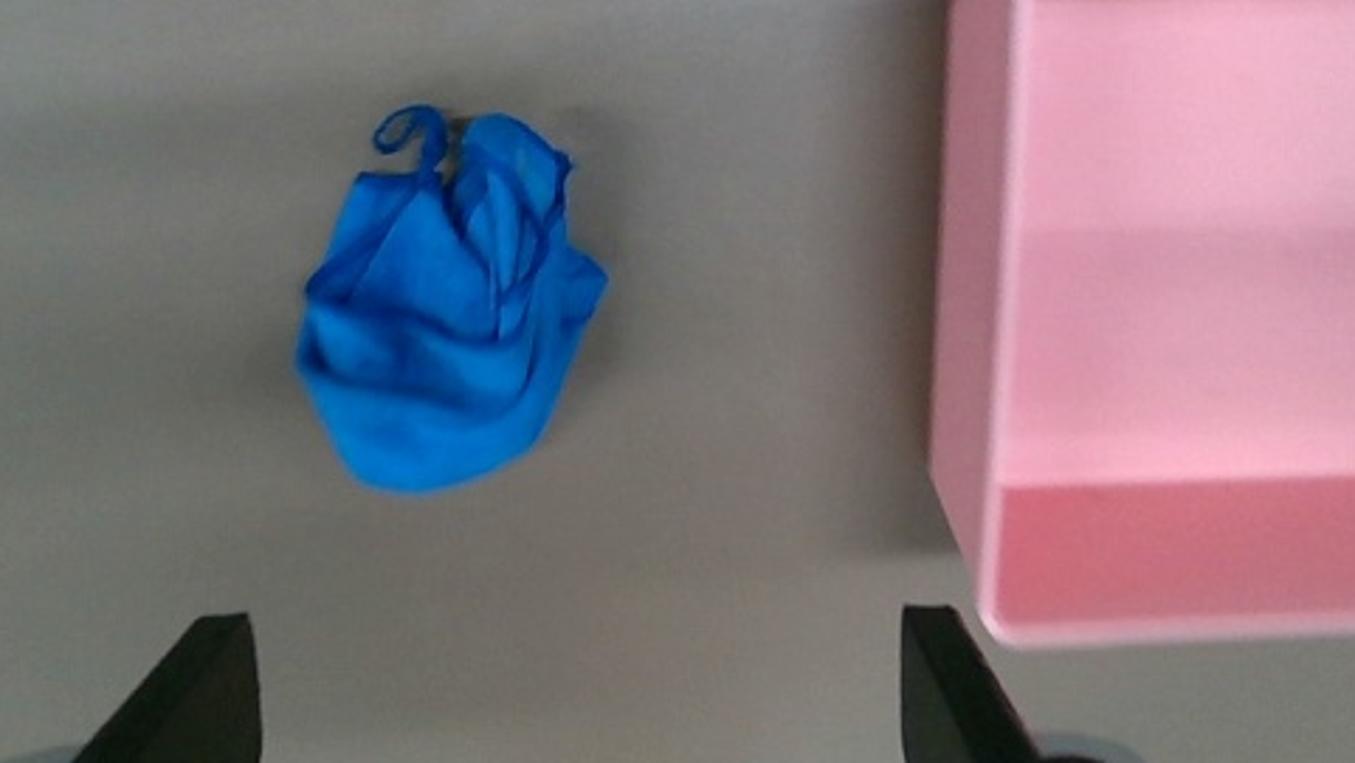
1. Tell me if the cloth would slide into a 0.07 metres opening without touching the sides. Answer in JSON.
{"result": false}
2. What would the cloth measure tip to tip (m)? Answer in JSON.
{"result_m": 0.145}
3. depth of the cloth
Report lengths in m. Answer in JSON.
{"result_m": 0.390}
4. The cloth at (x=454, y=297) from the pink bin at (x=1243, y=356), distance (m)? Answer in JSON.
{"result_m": 0.332}
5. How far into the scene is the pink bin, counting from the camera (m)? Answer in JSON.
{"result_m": 0.462}
